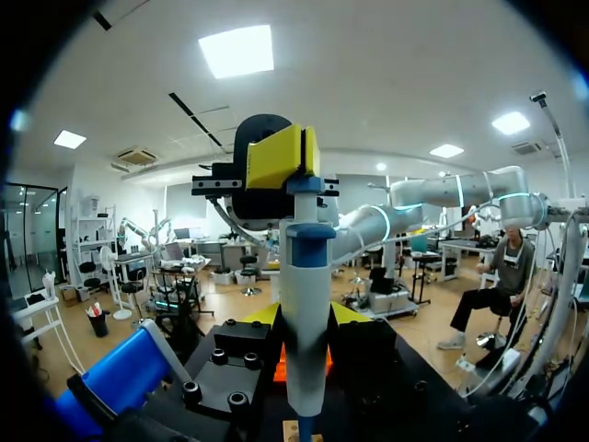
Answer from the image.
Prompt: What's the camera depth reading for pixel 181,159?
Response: ~3.42 m

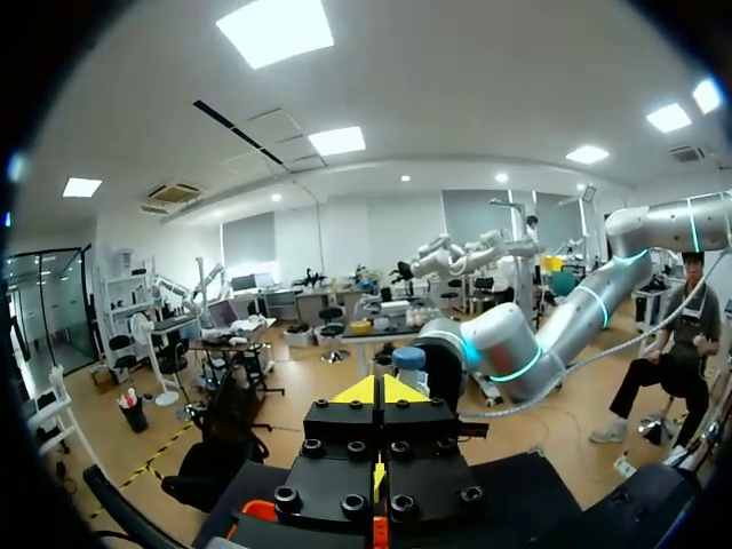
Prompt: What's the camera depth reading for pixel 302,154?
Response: ~2.72 m

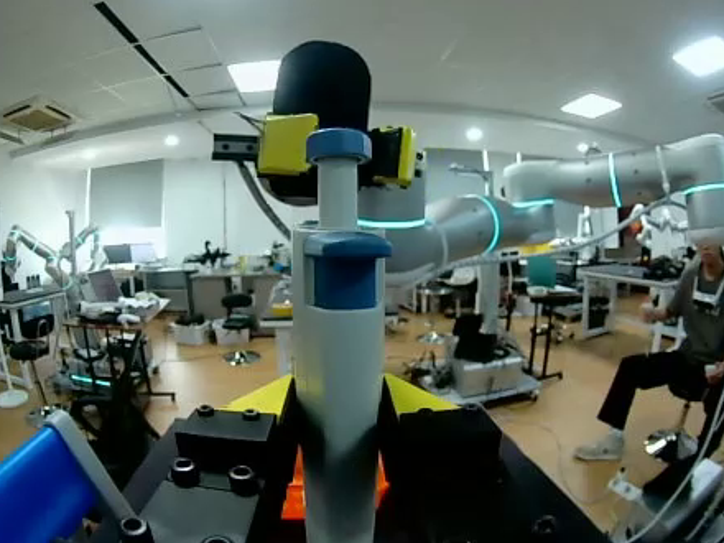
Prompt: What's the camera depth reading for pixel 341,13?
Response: ~1.88 m

